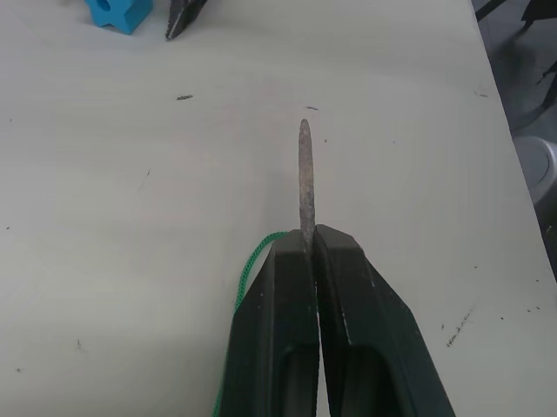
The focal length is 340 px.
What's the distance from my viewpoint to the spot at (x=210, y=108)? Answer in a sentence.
I'd estimate 0.164 m.
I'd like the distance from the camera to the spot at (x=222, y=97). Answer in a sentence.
It's 0.168 m away.
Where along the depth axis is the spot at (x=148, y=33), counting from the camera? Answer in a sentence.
The spot at (x=148, y=33) sits about 0.191 m away.
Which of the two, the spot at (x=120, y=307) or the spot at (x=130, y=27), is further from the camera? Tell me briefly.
The spot at (x=130, y=27), by depth.
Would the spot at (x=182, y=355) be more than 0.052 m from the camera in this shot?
yep
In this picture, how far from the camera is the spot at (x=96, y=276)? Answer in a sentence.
It's about 0.118 m away.
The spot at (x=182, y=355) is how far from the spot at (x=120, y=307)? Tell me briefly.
0.027 m or so.
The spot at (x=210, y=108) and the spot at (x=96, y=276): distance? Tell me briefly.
Roughly 0.091 m in a straight line.
